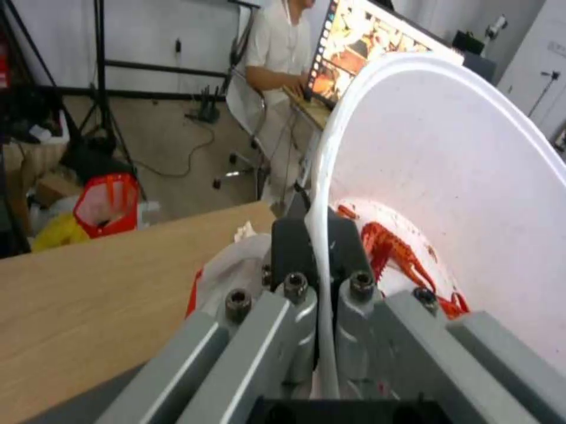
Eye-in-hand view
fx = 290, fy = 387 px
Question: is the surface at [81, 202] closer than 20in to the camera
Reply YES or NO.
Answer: NO

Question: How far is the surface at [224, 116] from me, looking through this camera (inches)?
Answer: 121.2in, roughly.

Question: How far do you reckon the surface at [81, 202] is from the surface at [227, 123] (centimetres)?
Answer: Somewhere around 190.3cm.

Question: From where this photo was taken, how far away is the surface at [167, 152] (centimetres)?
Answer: Around 234.5cm.

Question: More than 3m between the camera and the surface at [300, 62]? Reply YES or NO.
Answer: NO

